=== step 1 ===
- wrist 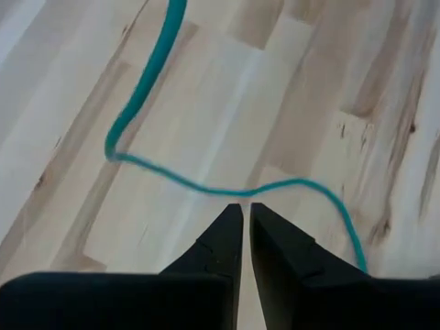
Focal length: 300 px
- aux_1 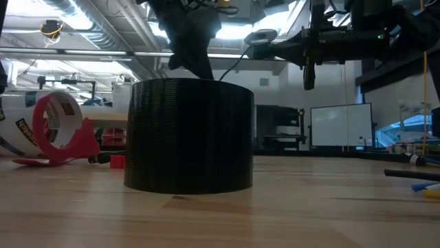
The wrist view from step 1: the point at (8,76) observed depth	27.0 cm.
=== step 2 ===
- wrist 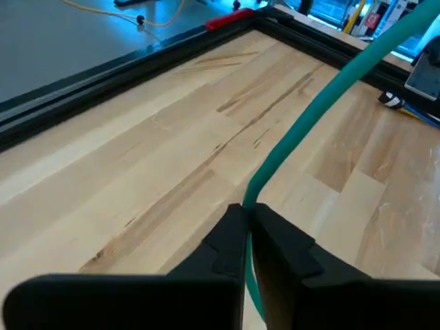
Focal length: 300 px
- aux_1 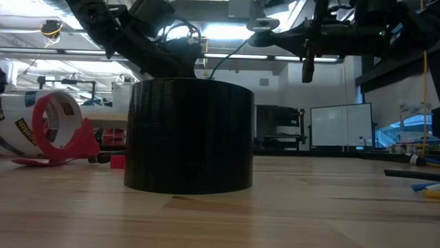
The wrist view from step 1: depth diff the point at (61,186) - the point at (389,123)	-4.8 cm.
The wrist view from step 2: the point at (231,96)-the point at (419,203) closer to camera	The point at (419,203).
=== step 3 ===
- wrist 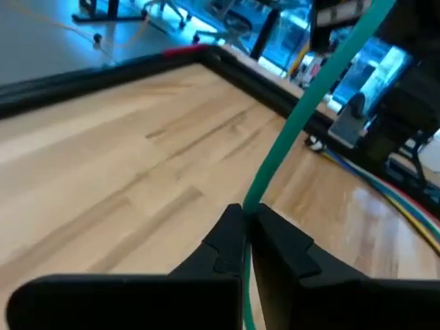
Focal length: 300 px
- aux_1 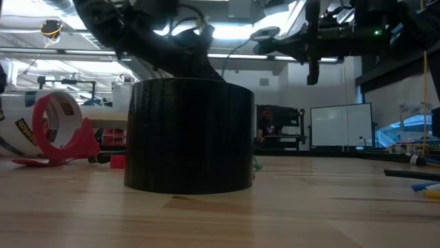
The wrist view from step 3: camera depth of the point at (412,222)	45.0 cm.
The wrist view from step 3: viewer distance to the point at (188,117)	43.3 cm.
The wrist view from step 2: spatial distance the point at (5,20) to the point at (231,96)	232.0 cm.
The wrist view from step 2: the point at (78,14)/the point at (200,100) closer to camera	The point at (200,100).
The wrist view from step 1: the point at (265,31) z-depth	31.0 cm.
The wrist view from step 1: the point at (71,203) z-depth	25.1 cm.
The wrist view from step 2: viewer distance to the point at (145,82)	38.5 cm.
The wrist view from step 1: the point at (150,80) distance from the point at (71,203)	13.4 cm.
